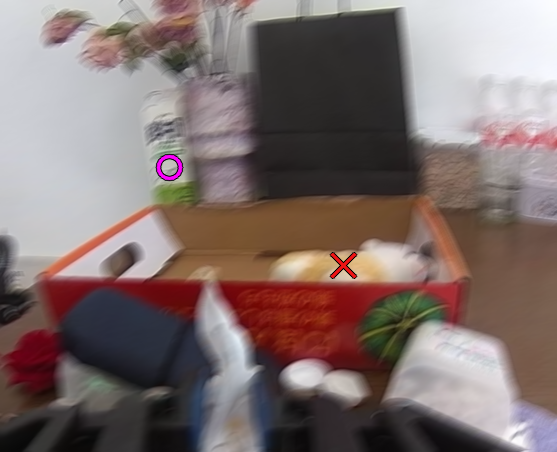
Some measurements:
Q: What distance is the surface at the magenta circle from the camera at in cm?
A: 78.4
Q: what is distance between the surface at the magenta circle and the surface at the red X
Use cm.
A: 54.7
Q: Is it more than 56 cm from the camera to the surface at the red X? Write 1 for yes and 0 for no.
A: 0
